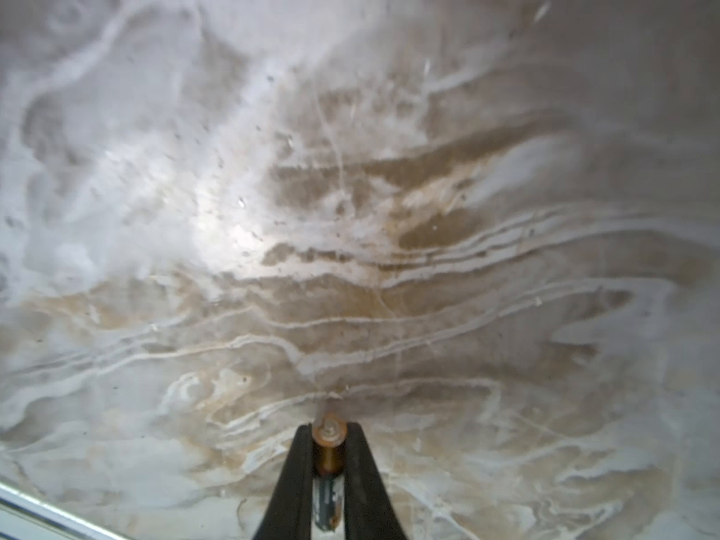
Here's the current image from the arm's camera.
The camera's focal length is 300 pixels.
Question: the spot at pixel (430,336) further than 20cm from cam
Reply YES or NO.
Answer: NO.

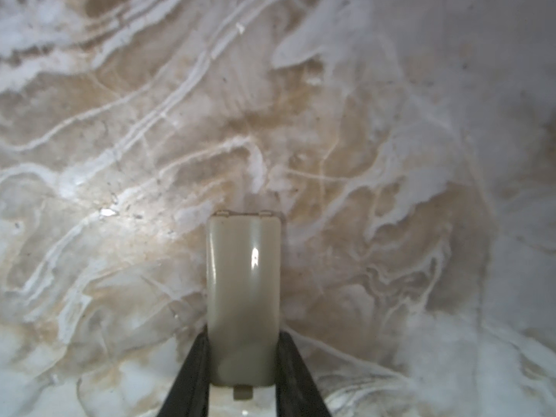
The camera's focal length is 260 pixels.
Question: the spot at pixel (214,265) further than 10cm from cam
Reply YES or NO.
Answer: NO.

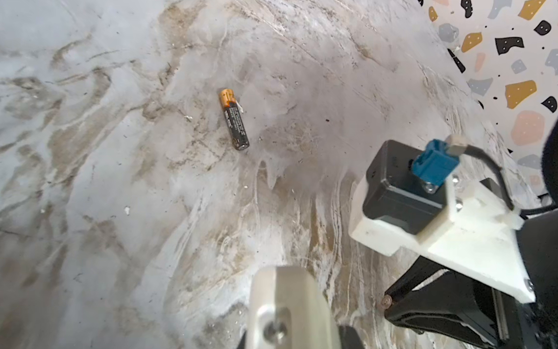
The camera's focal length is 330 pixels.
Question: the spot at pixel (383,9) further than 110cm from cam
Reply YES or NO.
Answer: NO.

